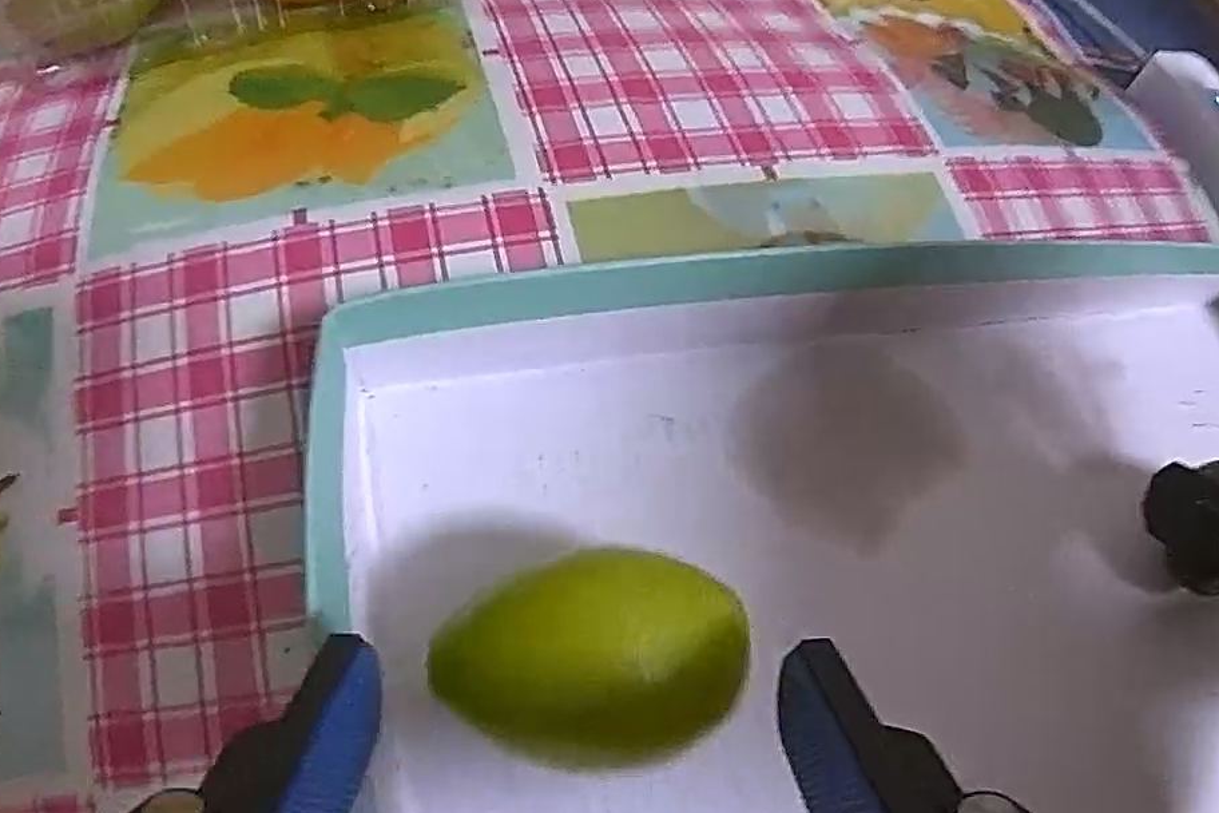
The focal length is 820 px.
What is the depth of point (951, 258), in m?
0.18
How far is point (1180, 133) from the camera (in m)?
0.25
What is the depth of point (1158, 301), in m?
0.21
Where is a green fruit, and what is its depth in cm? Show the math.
Position in the image: (606, 653)
Endpoints: (429, 657), (747, 657)
Span in pixels = 747 - 429 = 318 px
Real span ≈ 5.1 cm
Depth = focal length · real span / span in pixels = 820 · 5.1 / 318 = 13.2 cm
